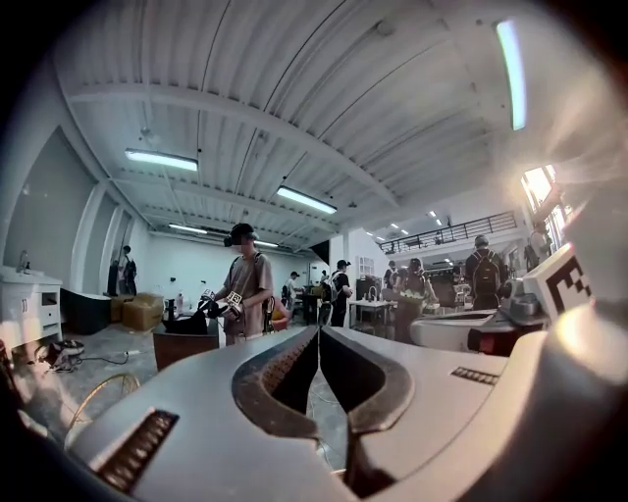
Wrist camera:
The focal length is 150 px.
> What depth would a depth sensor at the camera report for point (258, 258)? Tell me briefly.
116.8 centimetres, roughly.
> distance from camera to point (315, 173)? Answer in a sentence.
That's 225.3 centimetres.
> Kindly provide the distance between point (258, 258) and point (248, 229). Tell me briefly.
Roughly 26.3 centimetres in a straight line.
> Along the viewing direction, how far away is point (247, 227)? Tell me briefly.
Estimated at 119.5 centimetres.
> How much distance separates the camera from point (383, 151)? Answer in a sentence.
I'd estimate 170.4 centimetres.
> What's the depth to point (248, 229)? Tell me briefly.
Depth: 119.1 centimetres.
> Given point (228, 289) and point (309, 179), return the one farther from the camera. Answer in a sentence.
My answer is point (309, 179).
